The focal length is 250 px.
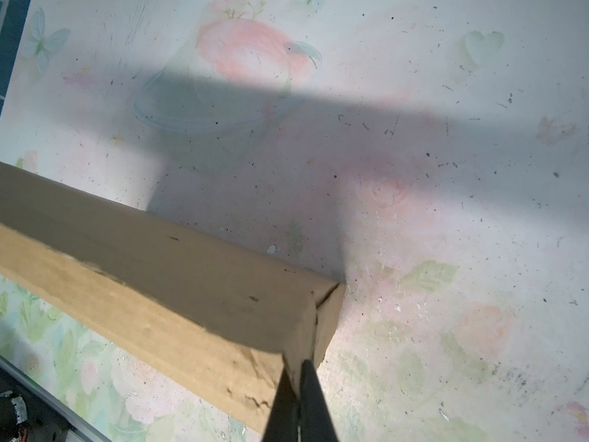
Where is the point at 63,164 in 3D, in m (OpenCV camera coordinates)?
(-0.369, -0.083, 0.404)

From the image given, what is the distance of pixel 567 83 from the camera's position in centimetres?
23.4

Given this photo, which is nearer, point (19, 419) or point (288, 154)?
point (288, 154)

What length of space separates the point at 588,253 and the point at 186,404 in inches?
17.54

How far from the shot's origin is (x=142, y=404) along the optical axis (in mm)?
322

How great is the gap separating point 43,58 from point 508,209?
70.8 centimetres

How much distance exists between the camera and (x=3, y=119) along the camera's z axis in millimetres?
457

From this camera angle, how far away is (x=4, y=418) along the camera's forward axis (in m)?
0.347

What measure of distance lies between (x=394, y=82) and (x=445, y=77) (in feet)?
0.160

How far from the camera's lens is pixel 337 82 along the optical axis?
293mm

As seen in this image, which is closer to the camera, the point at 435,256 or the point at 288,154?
the point at 435,256

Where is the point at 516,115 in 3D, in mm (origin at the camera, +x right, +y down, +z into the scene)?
(213, -95, 242)

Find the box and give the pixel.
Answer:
[165, 275]

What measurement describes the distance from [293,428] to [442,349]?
0.235 m

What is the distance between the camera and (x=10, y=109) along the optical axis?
1.488 feet

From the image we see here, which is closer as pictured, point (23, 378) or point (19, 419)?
point (19, 419)

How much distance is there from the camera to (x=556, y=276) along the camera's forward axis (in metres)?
0.219

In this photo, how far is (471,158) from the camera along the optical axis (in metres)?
0.248
